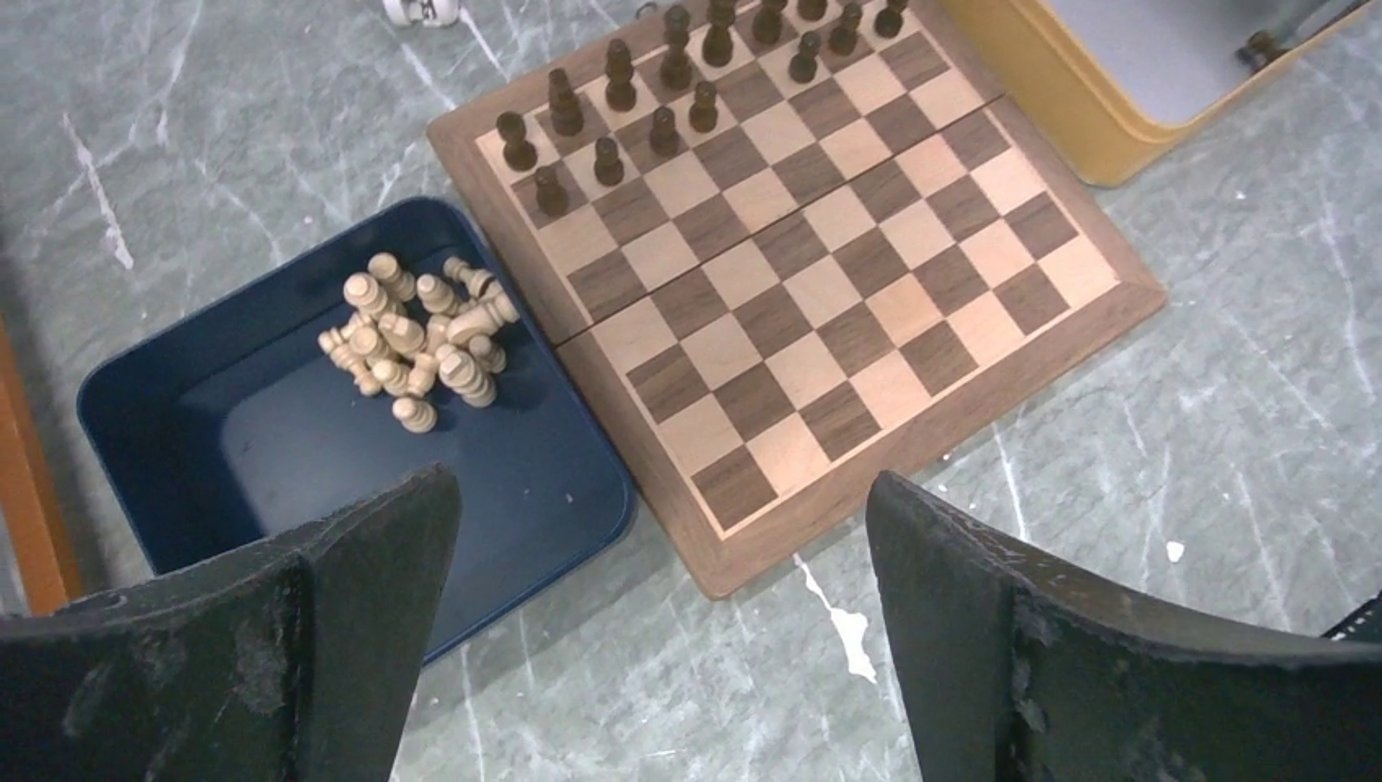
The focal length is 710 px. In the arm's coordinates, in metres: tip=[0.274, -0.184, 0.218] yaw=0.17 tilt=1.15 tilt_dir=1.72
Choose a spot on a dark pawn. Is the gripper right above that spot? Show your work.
Dark pawn: at (520, 153)
Going straight down, the gripper lands at: (655, 539)
Offset right in the image ≈ -0.074 m
Offset up in the image ≈ 0.190 m
Image right, in the arm's axes = (cos(yaw), sin(yaw)) = (cos(0.17), sin(0.17)) = (0.986, 0.169)
Image up, in the arm's axes = (-sin(yaw), cos(yaw)) = (-0.169, 0.986)
Move = offset right · image right + offset up · image up = -0.074 · (0.986, 0.169) + 0.190 · (-0.169, 0.986) = (-0.105, 0.175) m
Target = tip + move = (0.274, -0.184) + (-0.105, 0.175) = (0.169, -0.009) m
Distance to move = √((-0.105)² + 0.175²) = 0.204 m
Lined up (within 0.02 m)? 0.204 ≥ 0.02, so no
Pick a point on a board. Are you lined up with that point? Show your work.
Board: at (836, 277)
Going straight down, the gripper lands at: (655, 539)
Offset right in the image ≈ 0.090 m
Offset up in the image ≈ 0.132 m
Image right, in the arm's axes = (cos(yaw), sin(yaw)) = (cos(0.17), sin(0.17)) = (0.986, 0.169)
Image up, in the arm's axes = (-sin(yaw), cos(yaw)) = (-0.169, 0.986)
Move = offset right · image right + offset up · image up = 0.090 · (0.986, 0.169) + 0.132 · (-0.169, 0.986) = (0.066, 0.145) m
Target = tip + move = (0.274, -0.184) + (0.066, 0.145) = (0.340, -0.039) m
Distance to move = √(0.066² + 0.145²) = 0.159 m
Lined up (within 0.02 m)? 0.159 ≥ 0.02, so no
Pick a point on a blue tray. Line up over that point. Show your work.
Blue tray: at (242, 440)
Going straight down, the gripper lands at: (655, 539)
Offset right in the image ≈ -0.209 m
Offset up in the image ≈ 0.045 m
Image right, in the arm's axes = (cos(yaw), sin(yaw)) = (cos(0.17), sin(0.17)) = (0.986, 0.169)
Image up, in the arm's axes = (-sin(yaw), cos(yaw)) = (-0.169, 0.986)
Move = offset right · image right + offset up · image up = -0.209 · (0.986, 0.169) + 0.045 · (-0.169, 0.986) = (-0.214, 0.009) m
Target = tip + move = (0.274, -0.184) + (-0.214, 0.009) = (0.060, -0.175) m
Distance to move = √((-0.214)² + 0.009²) = 0.214 m
Lined up before the move (within 0.02 m)? 0.214 ≥ 0.02, so no
